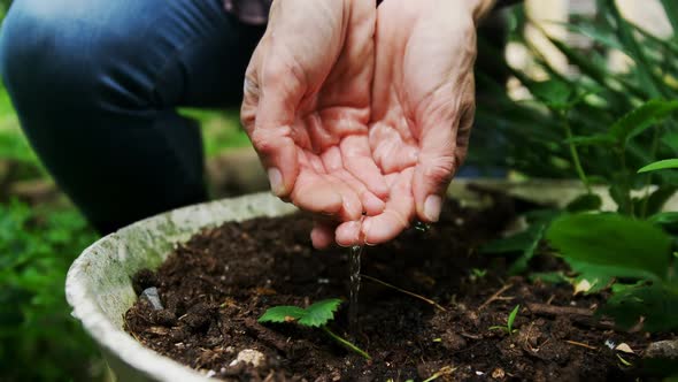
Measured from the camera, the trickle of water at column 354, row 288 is 56.0cm away.
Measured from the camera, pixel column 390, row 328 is 55.4cm away.
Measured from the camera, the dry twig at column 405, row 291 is 58.9cm away.
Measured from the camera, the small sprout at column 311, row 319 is 48.7cm away.
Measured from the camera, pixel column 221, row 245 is 64.8cm away.
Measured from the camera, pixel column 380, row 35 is 62.8cm away.
